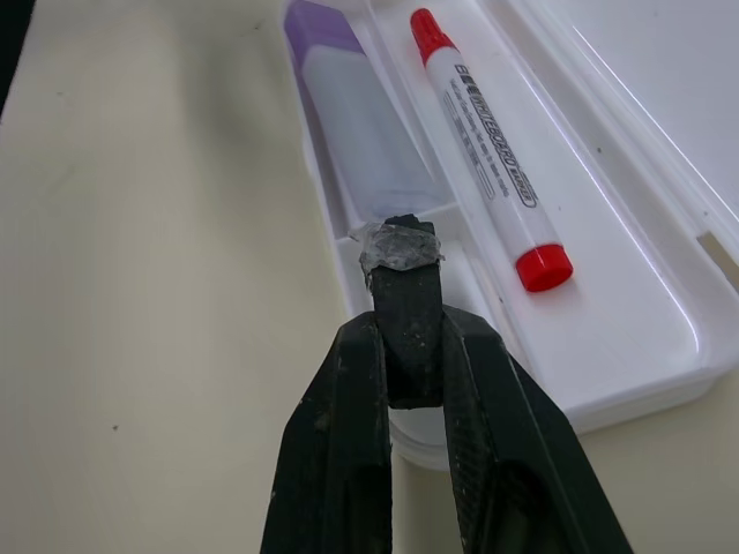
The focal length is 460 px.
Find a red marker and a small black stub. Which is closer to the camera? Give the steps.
Red marker: pixel (483, 141), depth ≈ 14.3 cm
Small black stub: pixel (402, 248), depth ≈ 9.4 cm
Depths: 9.4 < 14.3
Answer: small black stub
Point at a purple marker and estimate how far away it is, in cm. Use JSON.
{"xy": [353, 109], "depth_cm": 15.0}
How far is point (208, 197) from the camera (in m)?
0.17
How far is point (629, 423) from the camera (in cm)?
10.9
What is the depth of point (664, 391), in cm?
11.0
